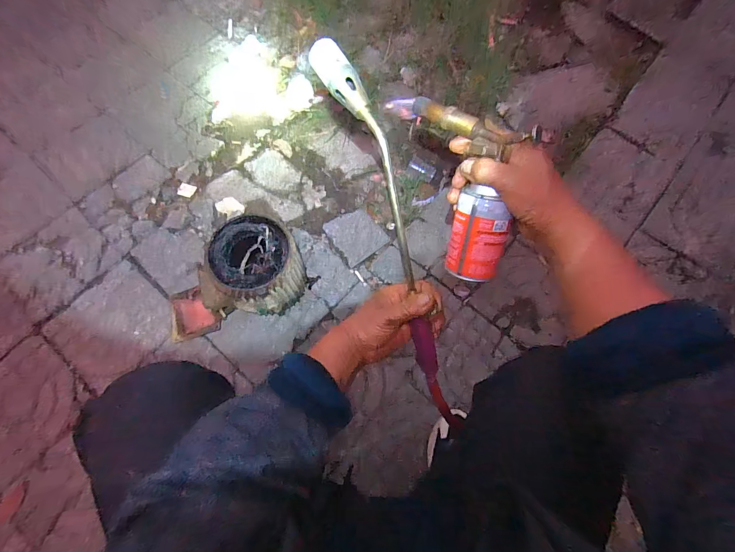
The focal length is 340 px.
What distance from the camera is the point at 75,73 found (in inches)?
44.53

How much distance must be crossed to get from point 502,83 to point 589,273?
1.053 m

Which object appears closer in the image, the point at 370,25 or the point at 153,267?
the point at 153,267

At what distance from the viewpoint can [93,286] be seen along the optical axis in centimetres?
87.5

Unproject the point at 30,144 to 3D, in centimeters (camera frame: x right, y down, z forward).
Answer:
(-102.4, -40.0, 104.7)

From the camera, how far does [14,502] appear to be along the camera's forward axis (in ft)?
2.401

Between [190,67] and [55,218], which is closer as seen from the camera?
[55,218]

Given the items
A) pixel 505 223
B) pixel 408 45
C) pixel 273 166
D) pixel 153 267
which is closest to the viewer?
pixel 505 223

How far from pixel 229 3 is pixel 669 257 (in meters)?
1.672

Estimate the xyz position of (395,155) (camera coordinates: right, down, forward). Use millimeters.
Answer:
(85, -366, 1046)

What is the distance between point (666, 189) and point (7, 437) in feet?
6.000

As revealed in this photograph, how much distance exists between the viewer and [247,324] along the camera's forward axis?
85.2 centimetres

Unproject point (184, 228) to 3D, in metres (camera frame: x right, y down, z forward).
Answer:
(-0.499, -0.131, 0.942)

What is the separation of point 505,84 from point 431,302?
1.064 m

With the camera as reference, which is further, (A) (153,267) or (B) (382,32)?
(B) (382,32)

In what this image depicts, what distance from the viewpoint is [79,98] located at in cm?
108.8

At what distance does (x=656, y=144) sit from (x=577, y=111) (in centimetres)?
25.3

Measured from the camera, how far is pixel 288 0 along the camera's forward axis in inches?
49.01

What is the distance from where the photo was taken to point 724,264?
37.78 inches

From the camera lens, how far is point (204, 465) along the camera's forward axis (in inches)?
11.58

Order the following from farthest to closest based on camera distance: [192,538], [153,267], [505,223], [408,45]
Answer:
[408,45] → [153,267] → [505,223] → [192,538]

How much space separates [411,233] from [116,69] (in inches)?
44.63

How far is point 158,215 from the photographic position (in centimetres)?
96.1
